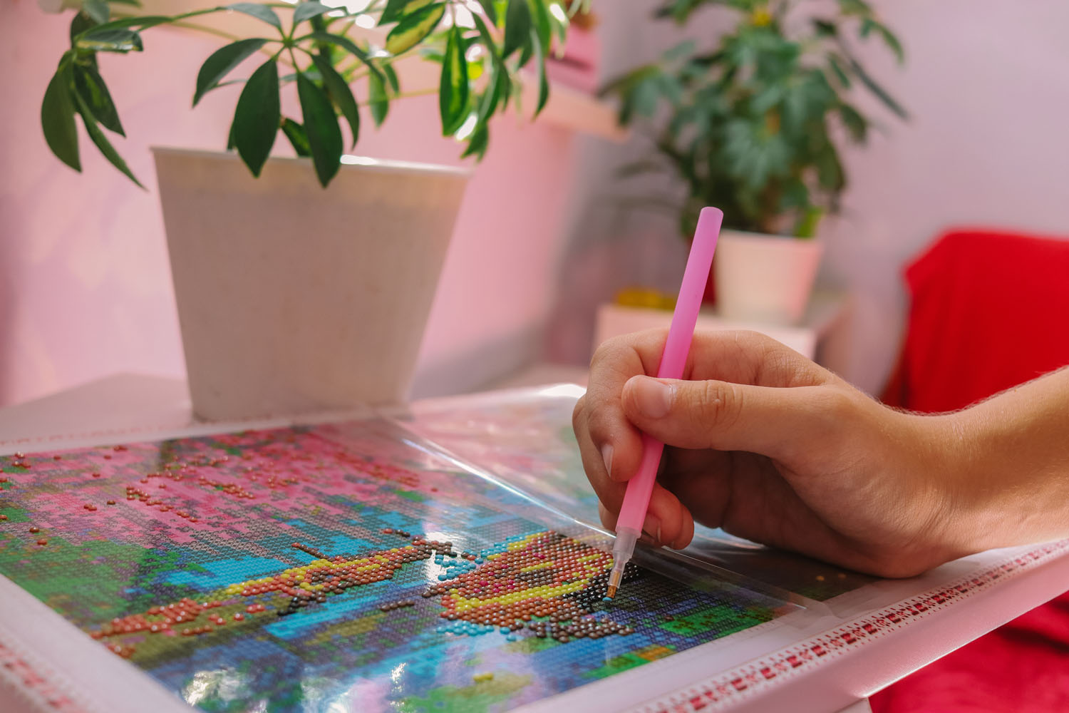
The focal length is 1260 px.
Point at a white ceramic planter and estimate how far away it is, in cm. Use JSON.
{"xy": [303, 277], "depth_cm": 53.0}
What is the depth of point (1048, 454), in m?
0.43
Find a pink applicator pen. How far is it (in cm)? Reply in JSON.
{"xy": [667, 371], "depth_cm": 41.7}
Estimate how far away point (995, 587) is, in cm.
41.1
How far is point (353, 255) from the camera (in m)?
0.54
